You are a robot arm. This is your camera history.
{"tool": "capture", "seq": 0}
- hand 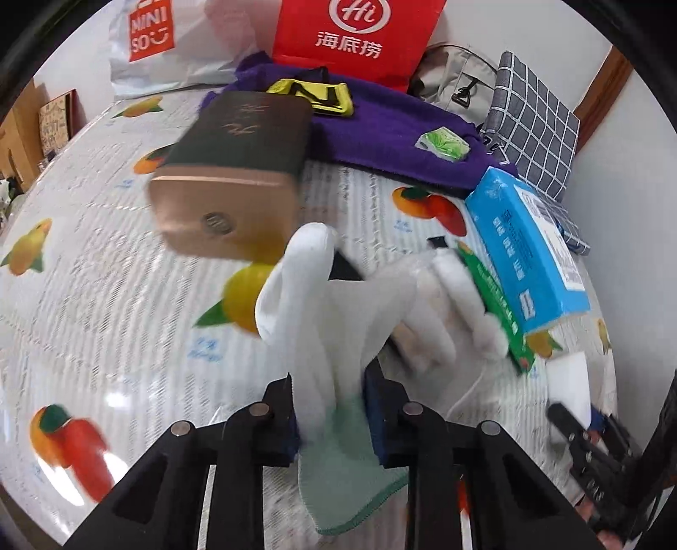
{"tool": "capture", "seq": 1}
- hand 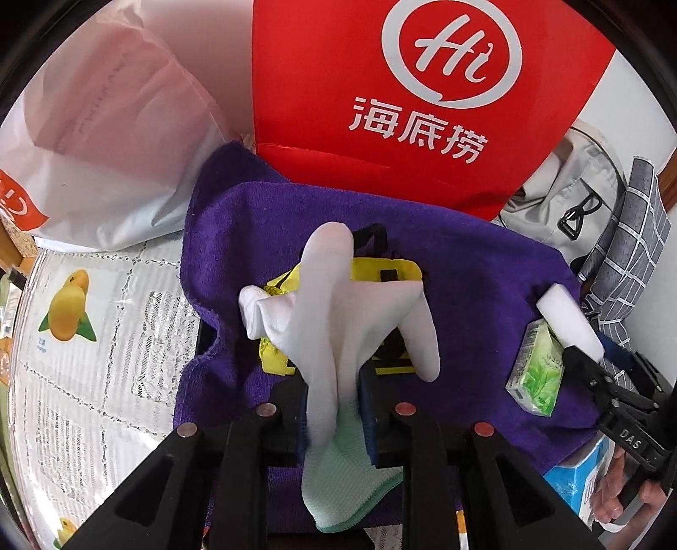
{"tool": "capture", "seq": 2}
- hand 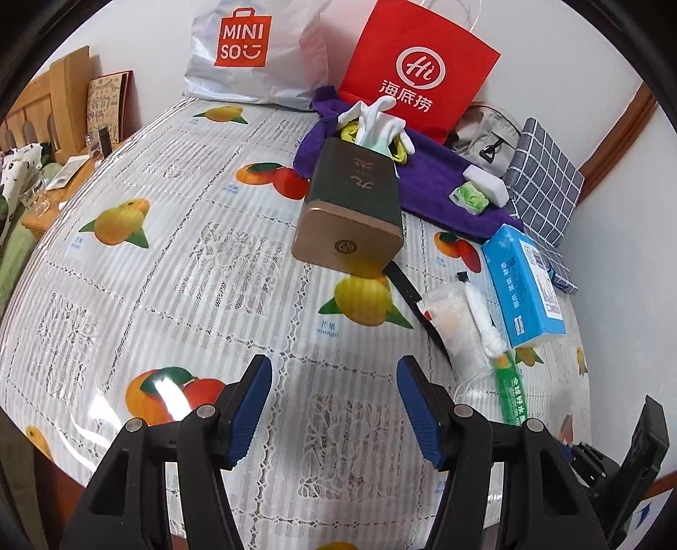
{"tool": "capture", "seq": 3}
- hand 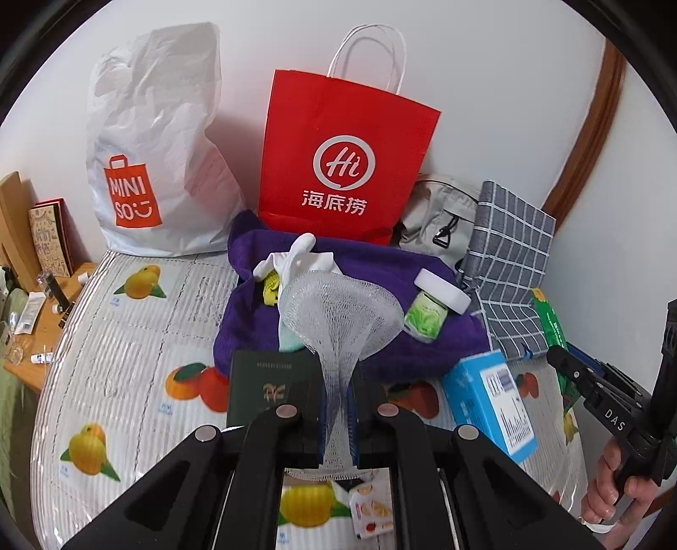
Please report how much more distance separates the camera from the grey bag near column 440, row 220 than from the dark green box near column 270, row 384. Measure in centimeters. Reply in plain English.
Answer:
It's 22.1cm farther away.
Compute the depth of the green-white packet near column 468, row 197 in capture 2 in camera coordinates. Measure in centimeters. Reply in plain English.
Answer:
The camera is 34.9cm from the green-white packet near column 468, row 197 in capture 2.
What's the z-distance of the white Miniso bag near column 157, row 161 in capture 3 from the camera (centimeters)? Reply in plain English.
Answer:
I'd say 20.5cm.
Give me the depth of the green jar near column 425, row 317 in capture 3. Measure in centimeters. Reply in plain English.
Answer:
I'd say 34.9cm.
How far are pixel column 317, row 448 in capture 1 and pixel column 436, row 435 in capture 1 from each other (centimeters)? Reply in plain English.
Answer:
About 4.8cm apart.
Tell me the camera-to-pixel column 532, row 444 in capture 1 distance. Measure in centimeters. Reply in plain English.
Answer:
Looks like 13.6cm.
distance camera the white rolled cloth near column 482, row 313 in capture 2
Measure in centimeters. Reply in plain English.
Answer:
24.5cm.
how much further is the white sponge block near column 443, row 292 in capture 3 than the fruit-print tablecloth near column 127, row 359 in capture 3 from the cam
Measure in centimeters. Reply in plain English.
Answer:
Approximately 12.3cm.
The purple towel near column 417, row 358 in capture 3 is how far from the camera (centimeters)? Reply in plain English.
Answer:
The depth is 29.0cm.
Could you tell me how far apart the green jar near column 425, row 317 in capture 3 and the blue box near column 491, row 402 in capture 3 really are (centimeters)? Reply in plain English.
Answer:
It comes to 15.1cm.
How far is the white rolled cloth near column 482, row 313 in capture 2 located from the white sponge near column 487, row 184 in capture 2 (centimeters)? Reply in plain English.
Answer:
Just about 24.2cm.
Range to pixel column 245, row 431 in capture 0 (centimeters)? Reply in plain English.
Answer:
Looks like 6.5cm.
